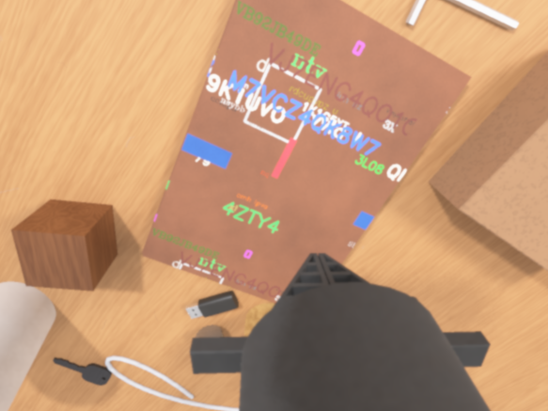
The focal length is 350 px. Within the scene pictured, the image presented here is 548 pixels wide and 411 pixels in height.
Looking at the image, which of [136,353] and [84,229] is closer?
[84,229]

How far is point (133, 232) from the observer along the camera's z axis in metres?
0.27

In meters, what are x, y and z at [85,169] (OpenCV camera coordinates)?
(-0.132, -0.025, 0.242)

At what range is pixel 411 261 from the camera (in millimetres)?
282

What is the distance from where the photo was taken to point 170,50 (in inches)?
8.24

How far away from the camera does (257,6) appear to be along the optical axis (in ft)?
0.63

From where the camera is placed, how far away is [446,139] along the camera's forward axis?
0.779 feet

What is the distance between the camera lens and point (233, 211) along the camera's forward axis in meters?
0.25

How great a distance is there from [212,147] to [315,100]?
72mm

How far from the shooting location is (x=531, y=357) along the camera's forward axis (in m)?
0.34

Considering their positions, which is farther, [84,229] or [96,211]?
[96,211]

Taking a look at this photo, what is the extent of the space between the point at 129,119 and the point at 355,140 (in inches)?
5.85

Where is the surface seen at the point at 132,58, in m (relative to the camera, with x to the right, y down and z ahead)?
(-0.086, -0.089, 0.211)

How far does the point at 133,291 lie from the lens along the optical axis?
290 millimetres

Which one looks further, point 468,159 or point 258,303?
point 258,303

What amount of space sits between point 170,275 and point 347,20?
0.729ft

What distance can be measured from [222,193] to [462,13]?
7.17 inches
